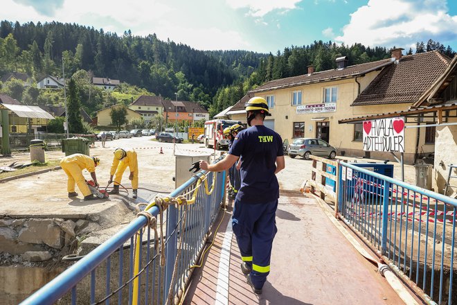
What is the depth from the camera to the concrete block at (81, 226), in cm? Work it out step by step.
Edge pixels: (75, 229), (88, 221)
Physical size across the view ≈ 31.7 cm
Size in pixels = √((88 − 75)² + (229 − 221)²) = 15 px
Focal length ≈ 290 px
Depth = focal length × physical size / size in pixels = 290 × 31.7 / 15 = 612.9 cm
